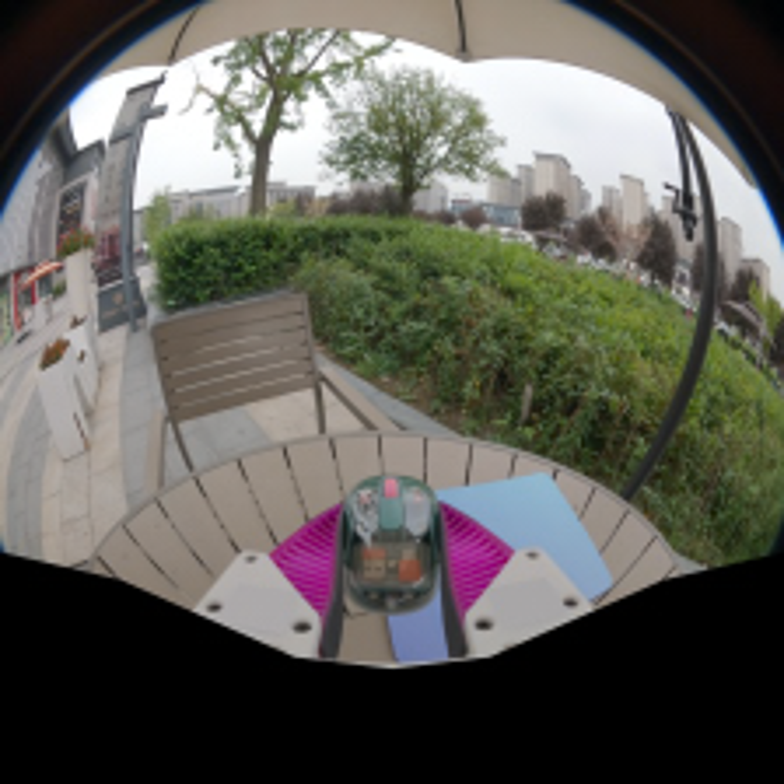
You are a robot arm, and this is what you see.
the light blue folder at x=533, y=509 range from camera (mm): 341
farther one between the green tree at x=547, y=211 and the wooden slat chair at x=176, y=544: green tree
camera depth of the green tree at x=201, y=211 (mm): 3480
